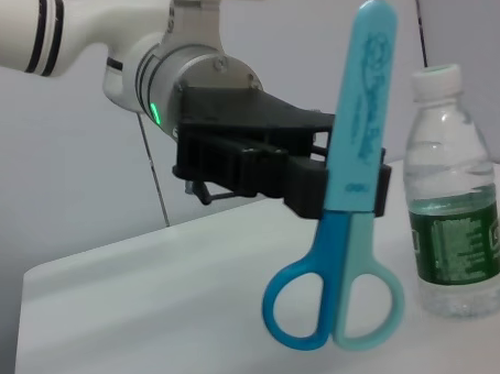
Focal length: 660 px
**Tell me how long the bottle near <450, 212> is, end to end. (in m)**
The span of the bottle near <450, 212> along its longest direction is 0.18 m.

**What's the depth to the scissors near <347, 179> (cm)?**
In camera coordinates, the scissors near <347, 179> has a depth of 31 cm.

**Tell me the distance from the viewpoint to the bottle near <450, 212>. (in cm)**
Looking through the camera, the bottle near <450, 212> is about 46 cm away.

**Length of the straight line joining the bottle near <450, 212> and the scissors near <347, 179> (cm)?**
As the crow flies, the bottle near <450, 212> to the scissors near <347, 179> is 19 cm.

